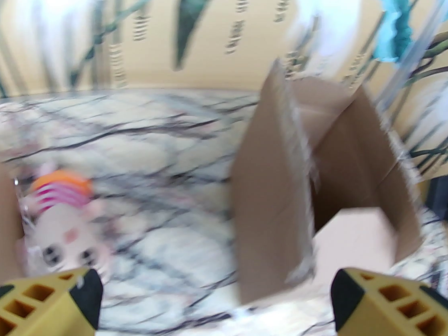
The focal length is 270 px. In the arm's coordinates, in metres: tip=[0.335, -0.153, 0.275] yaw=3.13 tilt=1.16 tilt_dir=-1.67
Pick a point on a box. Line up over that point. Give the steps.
Box: at (273, 204)
Where the gripper would land: (167, 318)
Gap right in the picture ≈ 0.092 m
Gap up in the picture ≈ 0.101 m
Picture right, in the arm's axes = (cos(yaw), sin(yaw)) = (cos(3.13), sin(3.13)) = (-1.000, 0.012)
Picture up, in the arm's axes = (-sin(yaw), cos(yaw)) = (-0.012, -1.000)
Move = gap right * picture right + gap up * picture up = 0.092 * (-1.000, 0.012) + 0.101 * (-0.012, -1.000) = (-0.093, -0.100) m
Goal = tip + move = (0.335, -0.153) + (-0.093, -0.100) = (0.242, -0.253) m
Distance to move = sqrt((-0.093)^2 + (-0.100)^2) = 0.137 m
Lined up already (within 0.02 m)? 0.137 >= 0.02, so no
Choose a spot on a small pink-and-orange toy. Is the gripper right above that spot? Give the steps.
Small pink-and-orange toy: at (63, 215)
Where the gripper would land: (167, 318)
Gap right in the picture ≈ -0.130 m
Gap up in the picture ≈ 0.094 m
Picture right, in the arm's axes = (cos(yaw), sin(yaw)) = (cos(3.13), sin(3.13)) = (-1.000, 0.012)
Picture up, in the arm's axes = (-sin(yaw), cos(yaw)) = (-0.012, -1.000)
Move = gap right * picture right + gap up * picture up = -0.130 * (-1.000, 0.012) + 0.094 * (-0.012, -1.000) = (0.129, -0.096) m
Goal = tip + move = (0.335, -0.153) + (0.129, -0.096) = (0.464, -0.249) m
Distance to move = sqrt(0.129^2 + (-0.096)^2) = 0.161 m
Lined up (within 0.02 m)? 0.161 >= 0.02, so no
